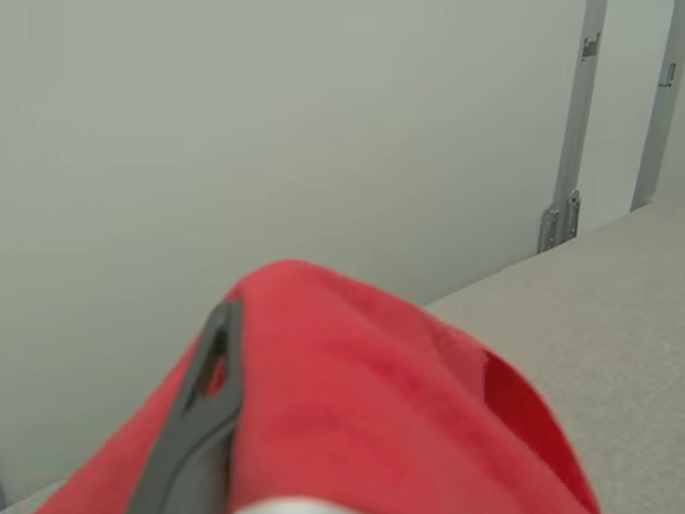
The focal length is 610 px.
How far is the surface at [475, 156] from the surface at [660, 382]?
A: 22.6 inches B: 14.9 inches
A
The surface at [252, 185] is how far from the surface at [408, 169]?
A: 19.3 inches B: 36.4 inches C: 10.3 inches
C
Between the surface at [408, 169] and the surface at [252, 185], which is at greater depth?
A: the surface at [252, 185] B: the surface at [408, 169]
B
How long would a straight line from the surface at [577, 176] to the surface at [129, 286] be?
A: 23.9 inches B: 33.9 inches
B
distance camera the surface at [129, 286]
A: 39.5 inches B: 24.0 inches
B
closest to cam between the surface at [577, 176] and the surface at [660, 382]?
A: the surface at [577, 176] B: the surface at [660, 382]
B
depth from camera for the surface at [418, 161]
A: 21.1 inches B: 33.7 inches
B
